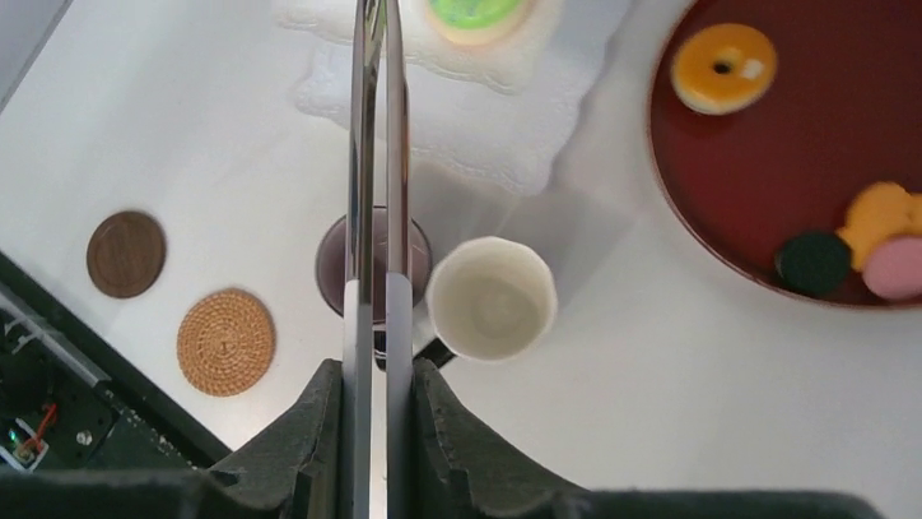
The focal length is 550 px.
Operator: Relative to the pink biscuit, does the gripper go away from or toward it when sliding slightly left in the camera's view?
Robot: Away from.
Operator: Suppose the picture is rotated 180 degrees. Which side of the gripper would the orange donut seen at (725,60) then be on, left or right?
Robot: Left.
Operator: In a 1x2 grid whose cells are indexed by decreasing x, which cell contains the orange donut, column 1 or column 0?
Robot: Column 0.
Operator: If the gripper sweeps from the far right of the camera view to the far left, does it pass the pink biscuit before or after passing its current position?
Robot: Before.
